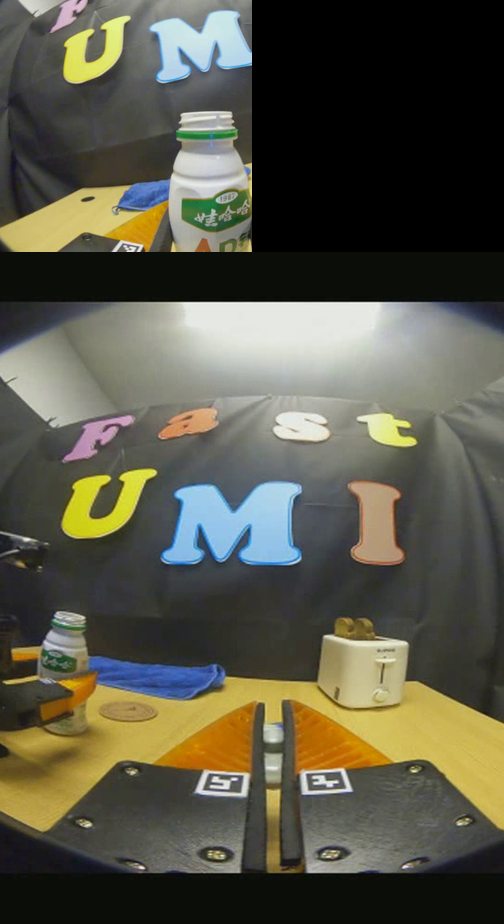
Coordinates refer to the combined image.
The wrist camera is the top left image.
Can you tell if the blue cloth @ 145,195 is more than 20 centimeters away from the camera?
yep
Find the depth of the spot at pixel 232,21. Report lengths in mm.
about 513 millimeters
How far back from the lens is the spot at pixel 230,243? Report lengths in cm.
about 7.4 centimeters
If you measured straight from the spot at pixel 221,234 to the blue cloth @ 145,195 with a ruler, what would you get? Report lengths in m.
about 0.372 meters
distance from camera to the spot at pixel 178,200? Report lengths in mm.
about 94 millimeters
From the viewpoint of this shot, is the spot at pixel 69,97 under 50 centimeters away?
nope
